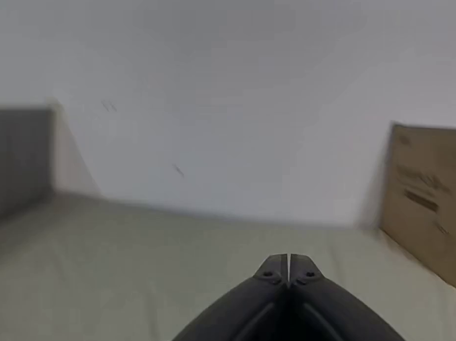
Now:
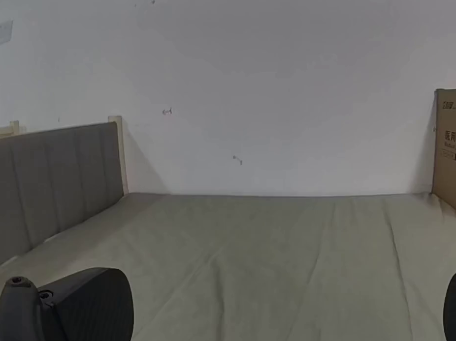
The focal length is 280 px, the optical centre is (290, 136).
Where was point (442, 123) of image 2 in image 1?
[395, 158]
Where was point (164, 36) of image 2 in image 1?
[121, 25]
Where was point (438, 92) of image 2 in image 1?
[395, 126]
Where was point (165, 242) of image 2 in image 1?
[94, 257]
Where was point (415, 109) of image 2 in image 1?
[369, 141]
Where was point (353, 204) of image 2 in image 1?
[297, 233]
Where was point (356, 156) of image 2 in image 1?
[304, 183]
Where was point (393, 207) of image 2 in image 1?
[338, 239]
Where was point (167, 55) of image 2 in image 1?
[120, 46]
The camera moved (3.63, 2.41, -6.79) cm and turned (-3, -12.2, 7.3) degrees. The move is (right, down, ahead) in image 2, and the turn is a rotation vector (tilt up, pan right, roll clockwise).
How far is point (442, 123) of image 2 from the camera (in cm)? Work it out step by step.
Match in image 1: (395, 158)
Lens distortion: too large to triangulate
Depth by eye ≈ 116.9 cm
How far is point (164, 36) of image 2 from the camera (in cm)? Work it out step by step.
Match in image 1: (121, 25)
Lens distortion: too large to triangulate
Depth by eye ≈ 118.3 cm
